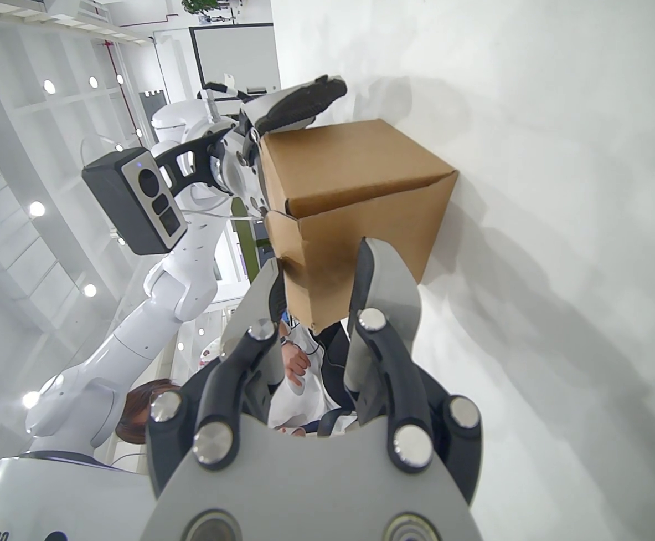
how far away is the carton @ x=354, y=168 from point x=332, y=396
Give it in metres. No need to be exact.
roughly 0.84 m

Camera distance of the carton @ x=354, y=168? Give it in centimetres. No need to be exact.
Around 12 cm.

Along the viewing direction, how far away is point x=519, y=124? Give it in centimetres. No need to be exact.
The camera is 8 cm from point x=519, y=124.

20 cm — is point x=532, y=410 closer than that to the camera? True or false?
true

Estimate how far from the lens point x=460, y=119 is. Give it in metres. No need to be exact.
0.11 m from the camera.

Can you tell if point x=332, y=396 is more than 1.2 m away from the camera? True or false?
false

